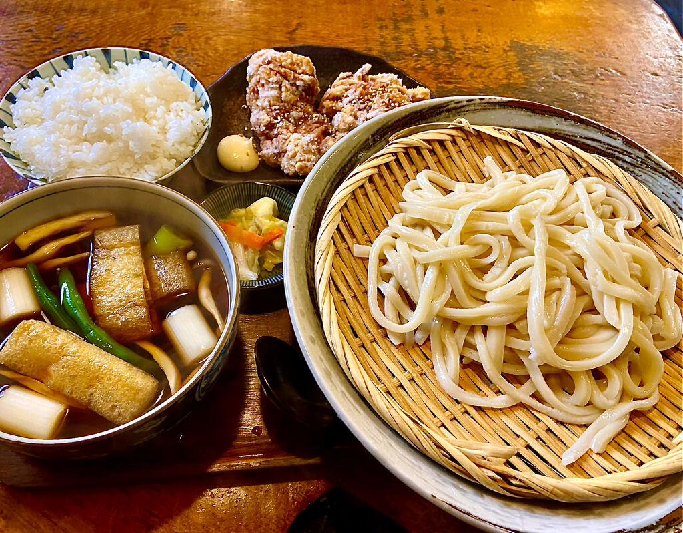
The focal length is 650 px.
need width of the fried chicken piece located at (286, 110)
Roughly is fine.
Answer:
5 cm.
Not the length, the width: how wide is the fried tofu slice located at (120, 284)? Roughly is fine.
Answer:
3 cm.
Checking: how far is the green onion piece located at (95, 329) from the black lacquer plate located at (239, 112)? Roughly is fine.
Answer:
26 cm.
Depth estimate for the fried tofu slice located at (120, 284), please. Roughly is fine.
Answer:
39 cm.
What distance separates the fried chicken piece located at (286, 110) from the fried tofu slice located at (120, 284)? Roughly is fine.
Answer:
23 cm.
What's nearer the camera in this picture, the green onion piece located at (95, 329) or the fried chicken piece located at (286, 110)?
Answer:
The green onion piece.
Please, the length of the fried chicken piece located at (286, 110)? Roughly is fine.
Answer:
11 cm.
